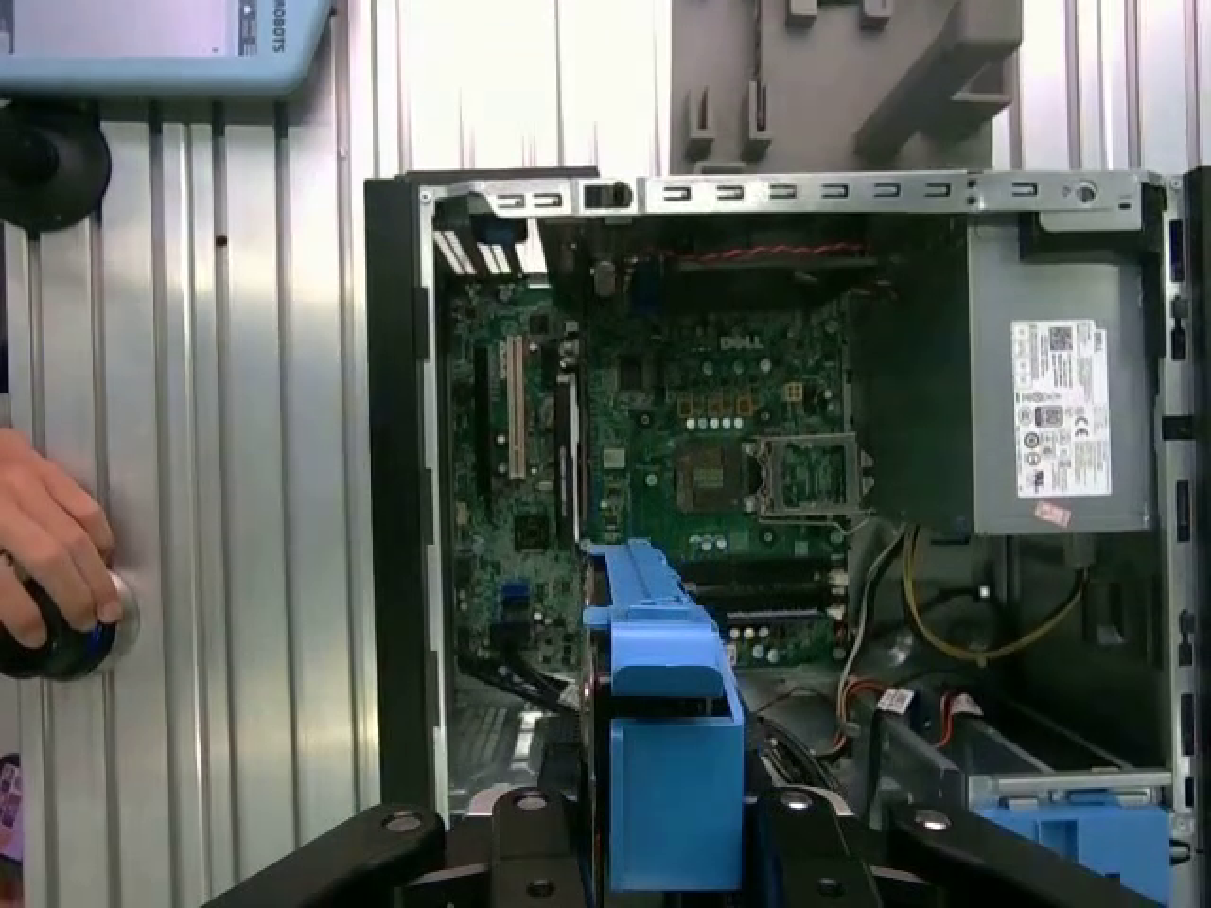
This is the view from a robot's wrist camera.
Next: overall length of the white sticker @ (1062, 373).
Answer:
Probably 3.0 in.
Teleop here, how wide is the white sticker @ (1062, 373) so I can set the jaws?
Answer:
It measures about 1.7 in.
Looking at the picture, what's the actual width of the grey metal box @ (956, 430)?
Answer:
Close to 6.0 in.
